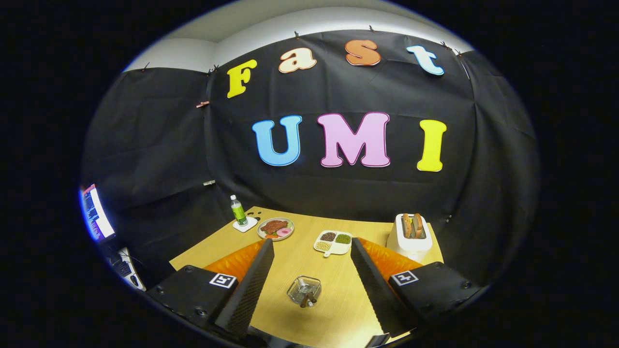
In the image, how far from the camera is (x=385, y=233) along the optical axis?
0.661 meters

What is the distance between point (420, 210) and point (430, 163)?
0.307 m

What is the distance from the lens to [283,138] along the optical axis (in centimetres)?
84.2

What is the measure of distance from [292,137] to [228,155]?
57.8 cm

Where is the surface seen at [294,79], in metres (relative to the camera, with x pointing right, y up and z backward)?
(-0.102, 0.627, -0.687)

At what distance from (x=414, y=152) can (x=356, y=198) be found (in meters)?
0.416

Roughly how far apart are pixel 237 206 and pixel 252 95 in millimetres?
777

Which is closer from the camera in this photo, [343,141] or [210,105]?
[343,141]

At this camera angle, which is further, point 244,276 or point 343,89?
point 343,89

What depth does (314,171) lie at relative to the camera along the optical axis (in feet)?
2.802

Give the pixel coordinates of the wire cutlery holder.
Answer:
[304, 291]

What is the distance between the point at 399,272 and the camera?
75 millimetres

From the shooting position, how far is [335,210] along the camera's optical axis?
901 millimetres

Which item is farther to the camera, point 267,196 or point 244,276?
point 267,196

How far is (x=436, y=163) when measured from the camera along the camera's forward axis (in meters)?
0.609

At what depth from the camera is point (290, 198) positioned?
0.989 metres

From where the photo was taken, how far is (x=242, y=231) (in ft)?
2.568

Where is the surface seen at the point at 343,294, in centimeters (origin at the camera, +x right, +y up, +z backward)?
(9.4, -40.9, -36.3)
